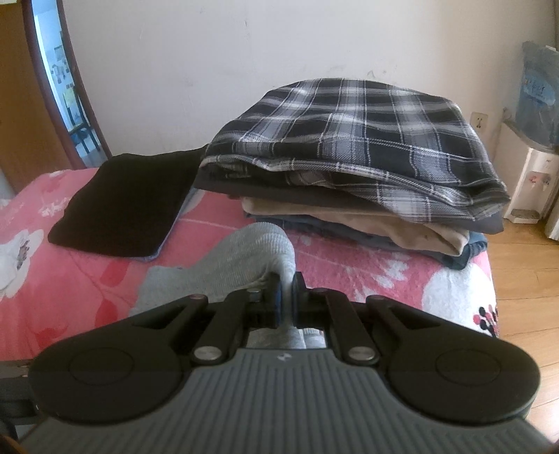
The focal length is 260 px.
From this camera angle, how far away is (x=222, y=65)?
1014 millimetres

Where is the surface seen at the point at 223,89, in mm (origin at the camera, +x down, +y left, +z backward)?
(-632, 289, -1097)

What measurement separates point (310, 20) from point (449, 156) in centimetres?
97.3

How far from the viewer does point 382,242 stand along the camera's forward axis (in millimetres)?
227

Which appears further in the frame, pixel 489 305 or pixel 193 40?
pixel 193 40

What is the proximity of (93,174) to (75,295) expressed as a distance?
424mm

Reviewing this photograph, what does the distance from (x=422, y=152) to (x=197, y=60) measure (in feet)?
4.043

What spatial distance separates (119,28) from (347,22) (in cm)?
121.8

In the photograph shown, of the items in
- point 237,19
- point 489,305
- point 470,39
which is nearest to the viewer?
point 489,305

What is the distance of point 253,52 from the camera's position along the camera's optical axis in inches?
37.04

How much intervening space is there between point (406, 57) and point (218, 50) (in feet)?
2.636

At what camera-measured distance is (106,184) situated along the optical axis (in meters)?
0.387

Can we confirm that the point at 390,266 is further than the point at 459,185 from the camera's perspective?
Yes

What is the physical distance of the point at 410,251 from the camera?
22.3 cm

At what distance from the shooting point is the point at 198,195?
1.185 feet

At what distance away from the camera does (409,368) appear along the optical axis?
4.7 centimetres

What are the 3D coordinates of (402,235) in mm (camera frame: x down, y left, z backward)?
(11, -97, -199)

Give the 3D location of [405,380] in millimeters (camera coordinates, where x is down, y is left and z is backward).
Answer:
(34, -26, -45)

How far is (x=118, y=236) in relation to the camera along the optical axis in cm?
30.7

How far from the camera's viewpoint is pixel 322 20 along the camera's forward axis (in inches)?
30.36

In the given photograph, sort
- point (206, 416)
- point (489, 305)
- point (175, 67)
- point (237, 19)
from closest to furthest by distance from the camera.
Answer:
point (206, 416) → point (489, 305) → point (237, 19) → point (175, 67)

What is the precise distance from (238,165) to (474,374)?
0.177m

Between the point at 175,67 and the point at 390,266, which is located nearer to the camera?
the point at 390,266
